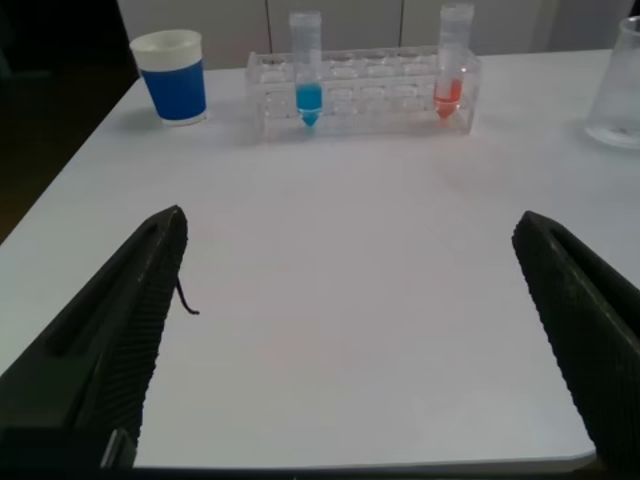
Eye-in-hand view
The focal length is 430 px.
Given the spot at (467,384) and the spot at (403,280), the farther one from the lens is the spot at (403,280).
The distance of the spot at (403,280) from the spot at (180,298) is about 0.158 m.
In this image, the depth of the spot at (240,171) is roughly 0.428 m.
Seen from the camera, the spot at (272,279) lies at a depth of 0.313 m.
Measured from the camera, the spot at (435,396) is 0.241 m away.
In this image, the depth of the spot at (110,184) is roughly 0.419 m.
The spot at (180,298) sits 0.300 m from the camera.
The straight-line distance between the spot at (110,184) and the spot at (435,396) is 0.354 m.
